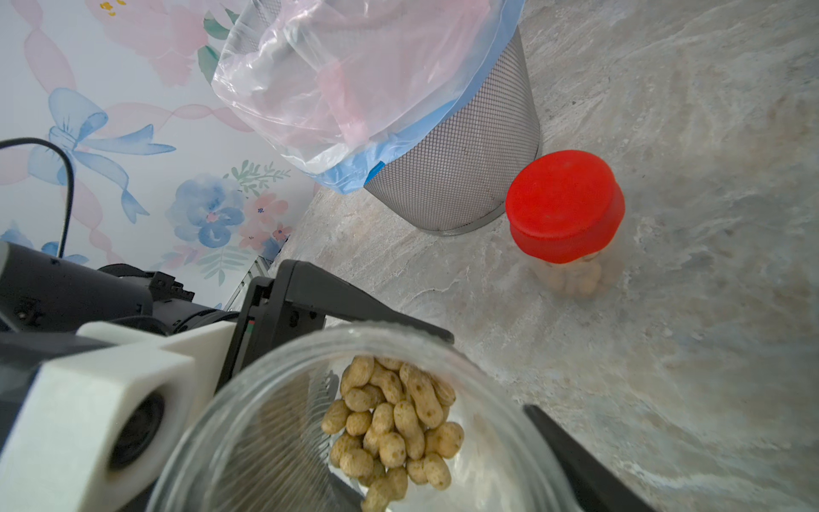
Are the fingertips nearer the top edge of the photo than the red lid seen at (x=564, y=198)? no
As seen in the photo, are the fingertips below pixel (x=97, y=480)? no
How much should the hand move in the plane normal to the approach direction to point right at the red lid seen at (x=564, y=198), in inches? 4.5 inches to the right / 1.4 inches up
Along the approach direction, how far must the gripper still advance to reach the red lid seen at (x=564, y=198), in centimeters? 12.6 centimeters
